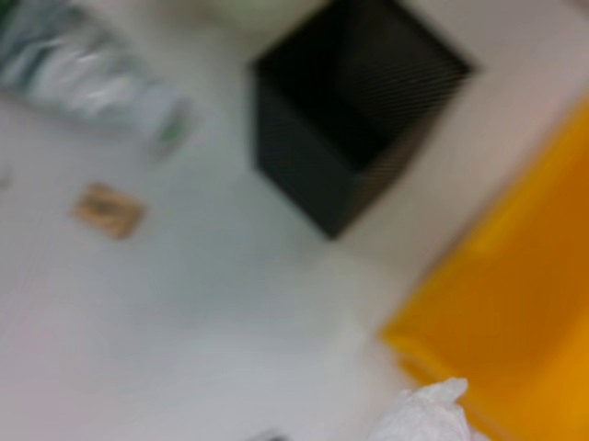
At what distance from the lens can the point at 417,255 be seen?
0.329 meters

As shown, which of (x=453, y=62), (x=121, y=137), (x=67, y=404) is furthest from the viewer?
(x=121, y=137)

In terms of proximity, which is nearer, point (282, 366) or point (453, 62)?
point (453, 62)

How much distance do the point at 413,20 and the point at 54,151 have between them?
219 millimetres

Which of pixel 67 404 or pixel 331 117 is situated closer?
pixel 67 404

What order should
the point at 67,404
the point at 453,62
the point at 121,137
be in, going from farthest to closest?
the point at 121,137
the point at 67,404
the point at 453,62

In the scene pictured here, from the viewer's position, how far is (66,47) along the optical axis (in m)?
0.300

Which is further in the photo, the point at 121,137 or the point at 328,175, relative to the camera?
the point at 121,137

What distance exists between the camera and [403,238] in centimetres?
33.2

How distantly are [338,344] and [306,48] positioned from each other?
160mm

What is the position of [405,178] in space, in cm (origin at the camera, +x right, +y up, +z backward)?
(6.4, 2.7, -34.2)

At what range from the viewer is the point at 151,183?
333 millimetres

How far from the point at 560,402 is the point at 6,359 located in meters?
0.299

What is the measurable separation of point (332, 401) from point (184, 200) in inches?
5.61

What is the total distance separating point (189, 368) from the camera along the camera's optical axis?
30.4 cm

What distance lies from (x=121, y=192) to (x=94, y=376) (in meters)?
0.104

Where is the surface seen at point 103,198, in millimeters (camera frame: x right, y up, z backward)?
(-111, 13, -317)

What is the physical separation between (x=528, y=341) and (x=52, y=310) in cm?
26.5

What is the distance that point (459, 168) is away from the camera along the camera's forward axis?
13.62 inches

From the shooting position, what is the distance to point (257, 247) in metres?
0.325

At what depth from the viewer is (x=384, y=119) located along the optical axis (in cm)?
33.0

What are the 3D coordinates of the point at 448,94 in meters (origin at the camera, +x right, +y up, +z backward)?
(0.071, 0.061, -0.267)

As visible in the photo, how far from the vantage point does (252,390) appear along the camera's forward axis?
303 mm
